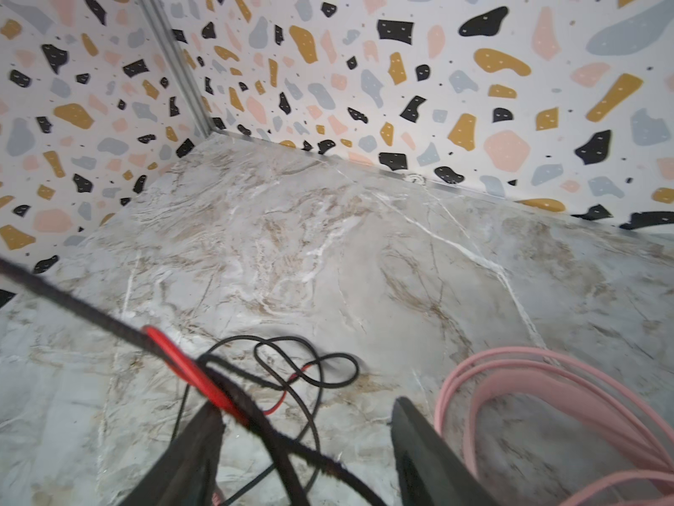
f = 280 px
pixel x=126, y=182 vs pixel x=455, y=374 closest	pixel x=455, y=374
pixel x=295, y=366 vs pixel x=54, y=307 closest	pixel x=295, y=366
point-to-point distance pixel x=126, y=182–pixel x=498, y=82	75.5 cm
